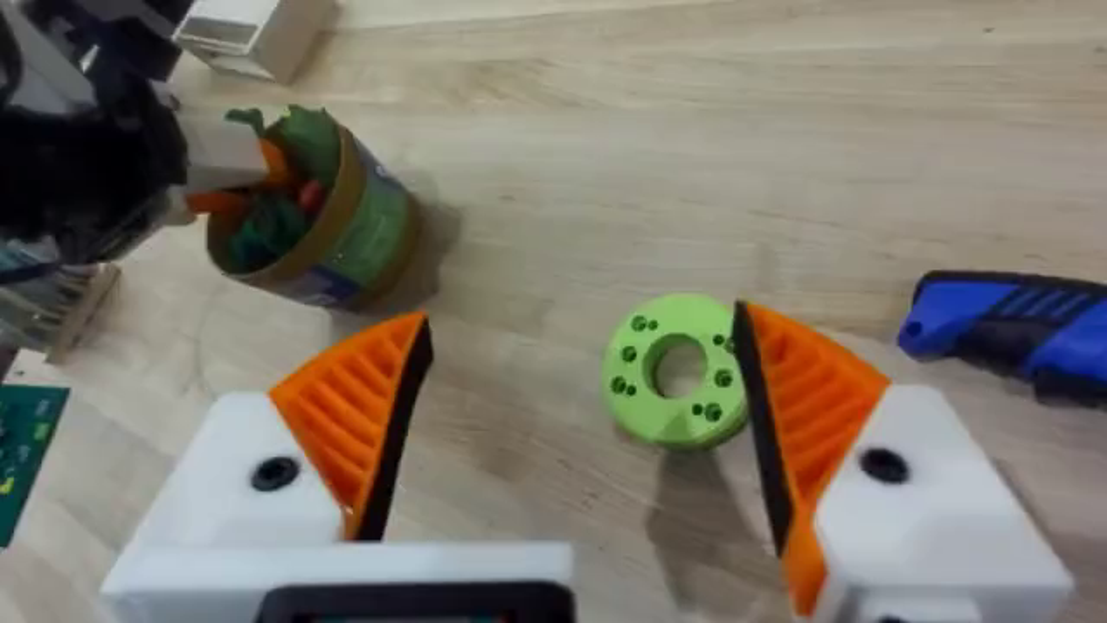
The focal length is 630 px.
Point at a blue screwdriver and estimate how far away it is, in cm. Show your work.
Pixel: (1014, 321)
Edges: (1001, 375), (1015, 274)
Span in the image = sqrt((1015 - 1001)**2 + (375 - 274)**2) = 102 px
Real span ~ 4.5 cm
Depth = focal length * real span / span in the image = 630 * 4.5 / 102 = 27.8 cm
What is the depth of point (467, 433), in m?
0.425
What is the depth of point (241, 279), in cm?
44.2
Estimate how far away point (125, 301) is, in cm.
69.4
